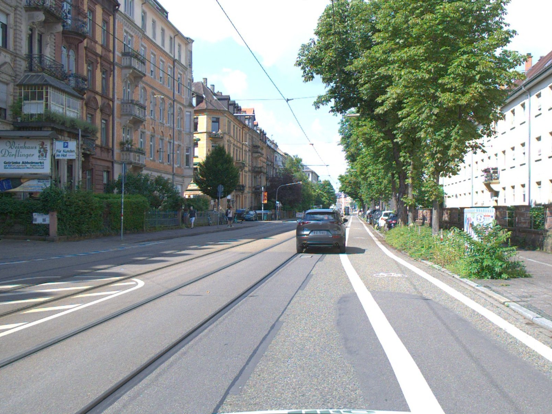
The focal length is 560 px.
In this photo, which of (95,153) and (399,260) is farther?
(95,153)

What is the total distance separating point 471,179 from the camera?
60.3m

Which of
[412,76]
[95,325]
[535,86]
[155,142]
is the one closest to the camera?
[95,325]

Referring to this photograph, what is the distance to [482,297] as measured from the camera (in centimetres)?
995

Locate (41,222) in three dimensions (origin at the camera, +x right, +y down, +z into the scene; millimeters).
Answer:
(-10336, 655, 25125)

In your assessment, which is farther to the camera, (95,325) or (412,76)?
(412,76)

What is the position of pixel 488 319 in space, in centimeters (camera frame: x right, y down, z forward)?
(308, 156, 794)

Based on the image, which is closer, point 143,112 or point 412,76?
point 412,76

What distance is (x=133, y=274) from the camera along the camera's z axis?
44.1 feet

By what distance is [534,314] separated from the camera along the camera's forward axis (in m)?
8.35

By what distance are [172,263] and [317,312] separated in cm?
872

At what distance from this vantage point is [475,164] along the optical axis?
5849cm

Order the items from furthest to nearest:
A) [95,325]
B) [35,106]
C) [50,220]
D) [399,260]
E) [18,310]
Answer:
[35,106], [50,220], [399,260], [18,310], [95,325]

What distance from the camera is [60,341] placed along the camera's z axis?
21.8ft

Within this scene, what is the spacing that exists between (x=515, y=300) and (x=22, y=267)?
12.1 metres

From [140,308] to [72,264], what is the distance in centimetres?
747

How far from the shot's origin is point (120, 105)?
1821 inches

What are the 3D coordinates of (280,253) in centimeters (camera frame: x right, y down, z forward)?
(17, 159, 2021)

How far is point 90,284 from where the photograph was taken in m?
11.9

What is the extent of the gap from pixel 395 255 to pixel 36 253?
12769 millimetres

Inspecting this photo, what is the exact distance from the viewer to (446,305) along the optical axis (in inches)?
355

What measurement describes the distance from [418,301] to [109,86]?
130 ft

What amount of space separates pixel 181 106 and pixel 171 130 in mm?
3950
